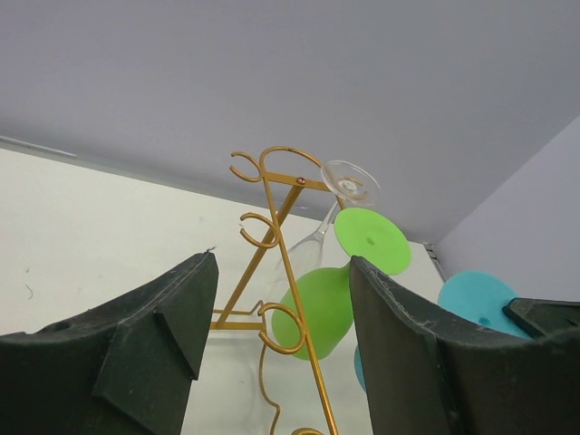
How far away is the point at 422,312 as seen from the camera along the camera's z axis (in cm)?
8.5

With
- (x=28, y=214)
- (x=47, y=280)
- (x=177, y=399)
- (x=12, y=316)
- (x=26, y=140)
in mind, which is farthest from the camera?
(x=26, y=140)

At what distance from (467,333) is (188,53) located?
634 mm

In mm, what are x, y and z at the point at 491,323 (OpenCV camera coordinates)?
(135, 71, 241)

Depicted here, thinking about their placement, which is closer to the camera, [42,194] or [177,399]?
[177,399]

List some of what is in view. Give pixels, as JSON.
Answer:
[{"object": "rack", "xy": [283, 263]}]

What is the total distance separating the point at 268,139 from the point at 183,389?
0.662 metres

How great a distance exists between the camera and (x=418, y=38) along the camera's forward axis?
621 mm

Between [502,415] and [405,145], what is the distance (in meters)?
0.805

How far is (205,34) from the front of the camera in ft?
1.864

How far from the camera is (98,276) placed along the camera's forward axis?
0.536 meters

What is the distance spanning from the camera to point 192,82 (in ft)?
2.046

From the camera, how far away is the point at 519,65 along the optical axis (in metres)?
0.688

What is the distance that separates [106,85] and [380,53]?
1.585ft

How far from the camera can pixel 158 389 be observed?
86 mm

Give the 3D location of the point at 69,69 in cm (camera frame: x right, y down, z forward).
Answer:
(-37.0, -25.0, 57.7)

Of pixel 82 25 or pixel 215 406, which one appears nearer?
pixel 215 406

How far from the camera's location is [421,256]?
991mm
